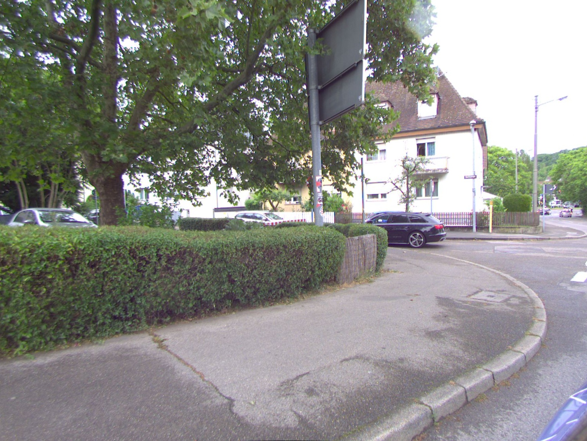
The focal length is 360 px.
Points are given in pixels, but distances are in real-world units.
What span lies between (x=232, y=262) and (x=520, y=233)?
19.8 meters

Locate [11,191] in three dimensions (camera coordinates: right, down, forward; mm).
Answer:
(-15180, -1521, 19439)

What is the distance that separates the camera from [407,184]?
2684 cm

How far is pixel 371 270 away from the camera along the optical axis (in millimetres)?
7511

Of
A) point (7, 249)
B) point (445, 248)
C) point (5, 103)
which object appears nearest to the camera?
point (7, 249)

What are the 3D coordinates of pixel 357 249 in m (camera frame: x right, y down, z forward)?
(1.26, 0.55, 7.19)

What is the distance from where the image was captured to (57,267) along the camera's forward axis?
3364 millimetres

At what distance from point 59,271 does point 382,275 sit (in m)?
6.11

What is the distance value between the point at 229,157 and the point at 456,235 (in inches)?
601

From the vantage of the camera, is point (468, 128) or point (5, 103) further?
point (468, 128)

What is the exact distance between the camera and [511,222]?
2068cm

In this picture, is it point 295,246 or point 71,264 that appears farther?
point 295,246

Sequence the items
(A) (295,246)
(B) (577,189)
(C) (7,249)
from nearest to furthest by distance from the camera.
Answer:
1. (C) (7,249)
2. (A) (295,246)
3. (B) (577,189)

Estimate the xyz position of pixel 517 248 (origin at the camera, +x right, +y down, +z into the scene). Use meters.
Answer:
(8.73, 1.04, 14.32)

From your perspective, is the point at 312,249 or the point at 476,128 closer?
the point at 312,249

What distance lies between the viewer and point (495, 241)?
57.0 feet

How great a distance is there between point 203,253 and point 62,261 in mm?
1410

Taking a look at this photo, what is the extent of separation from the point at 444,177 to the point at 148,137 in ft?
74.4

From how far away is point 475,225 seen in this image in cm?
2131

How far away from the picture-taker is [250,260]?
4793 mm

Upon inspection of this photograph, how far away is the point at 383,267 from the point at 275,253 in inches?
173

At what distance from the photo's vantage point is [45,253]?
10.7ft

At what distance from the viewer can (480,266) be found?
9.14 m
